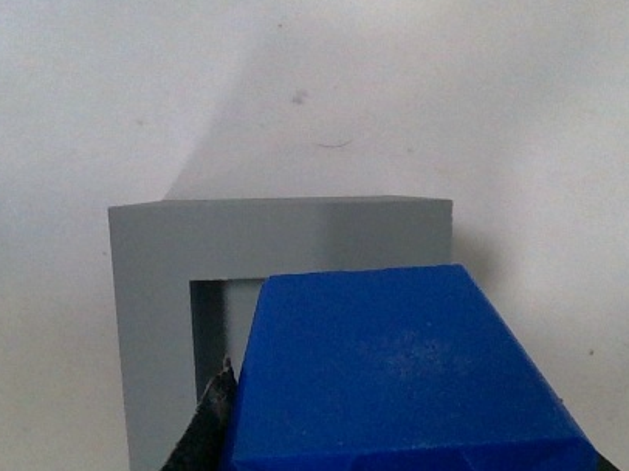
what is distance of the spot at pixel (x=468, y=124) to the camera ~25.0 cm
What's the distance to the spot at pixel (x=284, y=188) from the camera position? ~24.3 cm
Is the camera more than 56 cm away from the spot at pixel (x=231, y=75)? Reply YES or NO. NO
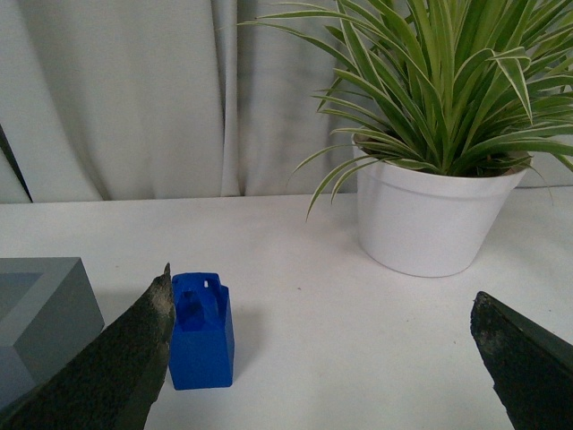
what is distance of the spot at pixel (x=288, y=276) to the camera ~40.4 cm
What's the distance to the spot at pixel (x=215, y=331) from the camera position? ~25.1 cm
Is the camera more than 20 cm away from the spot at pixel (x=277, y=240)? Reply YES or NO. YES
